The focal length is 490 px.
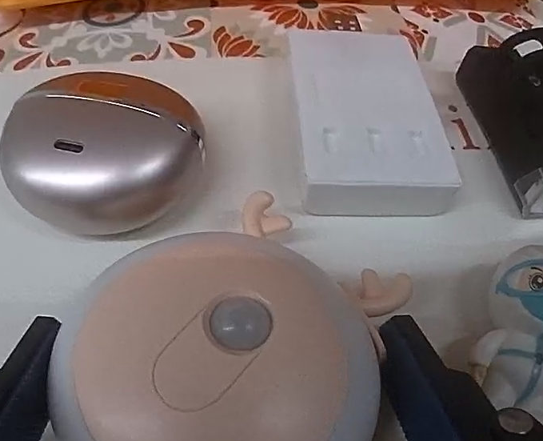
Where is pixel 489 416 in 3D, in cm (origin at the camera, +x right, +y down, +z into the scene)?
(4.0, 3.6, 7.9)

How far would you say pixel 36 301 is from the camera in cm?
12.4

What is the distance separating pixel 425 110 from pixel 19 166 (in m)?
0.126

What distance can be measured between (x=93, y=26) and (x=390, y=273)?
16.3 cm

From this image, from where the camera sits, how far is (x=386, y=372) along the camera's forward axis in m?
0.108

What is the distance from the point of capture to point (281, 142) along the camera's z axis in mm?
163

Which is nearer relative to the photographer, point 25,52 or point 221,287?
point 221,287

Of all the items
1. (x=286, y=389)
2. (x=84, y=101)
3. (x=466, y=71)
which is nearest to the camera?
(x=286, y=389)

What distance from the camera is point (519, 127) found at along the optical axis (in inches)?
5.95

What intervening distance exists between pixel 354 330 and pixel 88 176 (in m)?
0.075

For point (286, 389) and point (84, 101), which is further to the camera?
point (84, 101)

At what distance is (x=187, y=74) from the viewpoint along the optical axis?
0.181 m

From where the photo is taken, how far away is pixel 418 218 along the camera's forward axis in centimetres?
14.9

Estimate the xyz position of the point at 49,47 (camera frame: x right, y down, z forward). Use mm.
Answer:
(-95, -75, 188)

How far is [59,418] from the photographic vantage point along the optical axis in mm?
87

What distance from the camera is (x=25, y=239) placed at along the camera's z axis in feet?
0.439

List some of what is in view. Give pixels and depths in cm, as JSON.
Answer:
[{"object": "silver oval case", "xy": [101, 155], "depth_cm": 12.0}, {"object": "medic figurine keychain", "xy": [534, 324], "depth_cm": 10.7}, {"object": "white box", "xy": [372, 132], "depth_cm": 14.8}, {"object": "black bike light", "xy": [532, 132], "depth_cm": 14.9}]

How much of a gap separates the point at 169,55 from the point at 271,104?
0.049 metres
